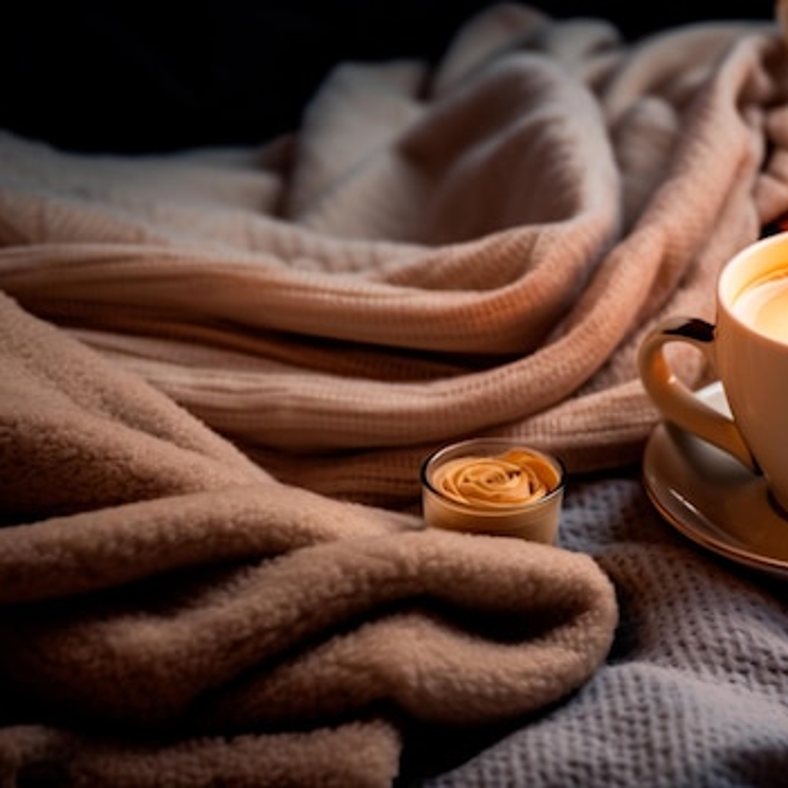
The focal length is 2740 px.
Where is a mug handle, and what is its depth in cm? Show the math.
Position in the image: (681, 394)
Edges: (656, 326), (753, 472)
Size in the image = sqrt((753 - 656)^2 + (472 - 326)^2) = 175 px
Physical size: about 6.2 cm
Depth = focal length * physical size / size in the image = 2740 * 6.2 / 175 = 97.1 cm
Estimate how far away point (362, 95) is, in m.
1.241
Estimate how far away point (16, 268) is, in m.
1.015
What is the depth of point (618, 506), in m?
0.990
